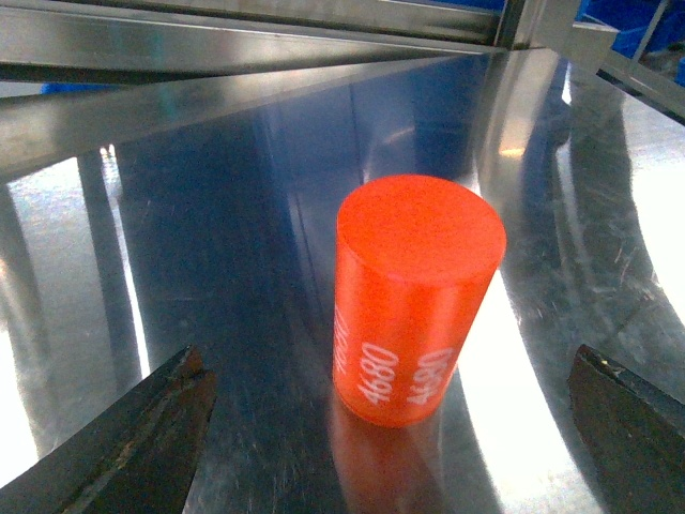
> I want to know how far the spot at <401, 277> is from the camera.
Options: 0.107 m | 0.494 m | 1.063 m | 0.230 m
0.107 m
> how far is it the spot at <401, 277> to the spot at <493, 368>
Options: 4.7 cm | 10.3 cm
10.3 cm
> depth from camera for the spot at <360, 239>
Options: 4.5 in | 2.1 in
4.5 in
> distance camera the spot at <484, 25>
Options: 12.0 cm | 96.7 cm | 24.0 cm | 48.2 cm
48.2 cm
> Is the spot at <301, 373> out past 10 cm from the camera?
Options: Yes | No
Yes
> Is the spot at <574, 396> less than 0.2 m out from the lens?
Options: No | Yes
Yes
